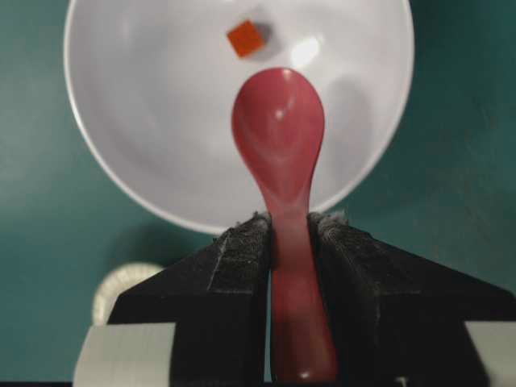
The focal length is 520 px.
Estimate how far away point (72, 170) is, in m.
0.312
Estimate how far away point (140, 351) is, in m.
0.074
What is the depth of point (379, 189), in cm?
28.5
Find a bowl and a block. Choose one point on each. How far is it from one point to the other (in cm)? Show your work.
Bowl: at (146, 145), depth ≈ 25.7 cm
Block: at (243, 38), depth ≈ 26.2 cm
Difference across the image ≈ 7.2 cm
Depth difference = 26.2 - 25.7 = 0.5 cm
Total distance = √(difference across the image² + depth difference²) = √(7.2² + 0.5²) = 7.2 cm
